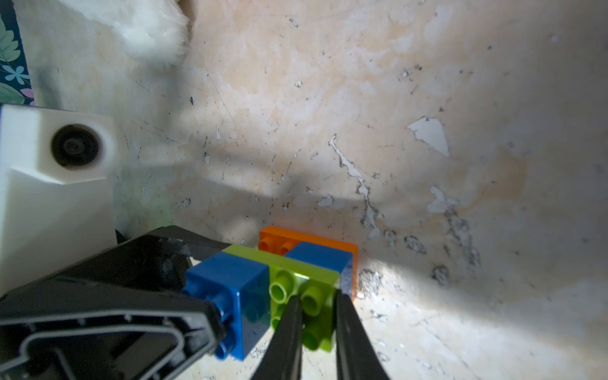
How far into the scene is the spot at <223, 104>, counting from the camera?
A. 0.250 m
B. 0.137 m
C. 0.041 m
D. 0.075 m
B

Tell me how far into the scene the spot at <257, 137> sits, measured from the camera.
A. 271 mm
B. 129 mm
B

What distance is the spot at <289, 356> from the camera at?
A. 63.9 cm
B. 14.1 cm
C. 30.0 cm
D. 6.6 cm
D

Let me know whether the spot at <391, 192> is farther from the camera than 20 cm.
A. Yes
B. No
B

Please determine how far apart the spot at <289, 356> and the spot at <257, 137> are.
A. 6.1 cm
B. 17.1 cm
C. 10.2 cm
C

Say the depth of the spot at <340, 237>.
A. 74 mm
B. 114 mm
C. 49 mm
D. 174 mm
B

